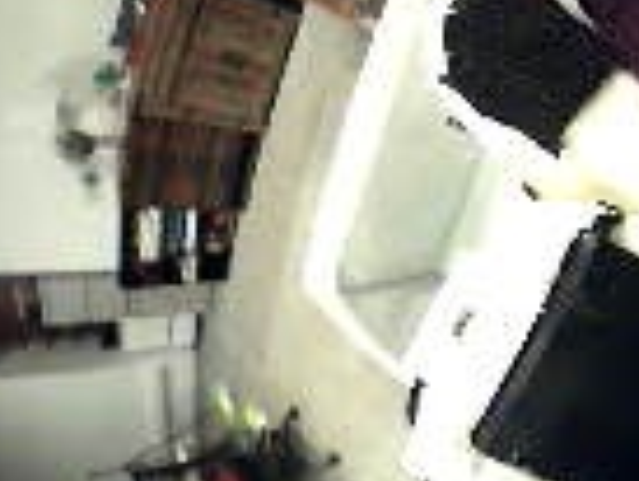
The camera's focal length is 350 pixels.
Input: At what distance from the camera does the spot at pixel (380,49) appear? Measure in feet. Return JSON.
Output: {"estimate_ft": 1.5}
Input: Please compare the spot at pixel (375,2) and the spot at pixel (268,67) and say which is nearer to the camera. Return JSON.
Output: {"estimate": "spot at pixel (375,2)"}
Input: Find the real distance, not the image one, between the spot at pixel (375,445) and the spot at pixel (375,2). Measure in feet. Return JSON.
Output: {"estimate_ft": 7.1}
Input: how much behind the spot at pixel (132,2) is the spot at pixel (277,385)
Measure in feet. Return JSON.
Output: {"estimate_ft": 2.3}
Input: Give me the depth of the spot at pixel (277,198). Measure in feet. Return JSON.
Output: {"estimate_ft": 7.2}
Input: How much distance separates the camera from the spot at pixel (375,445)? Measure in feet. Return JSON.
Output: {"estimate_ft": 5.4}
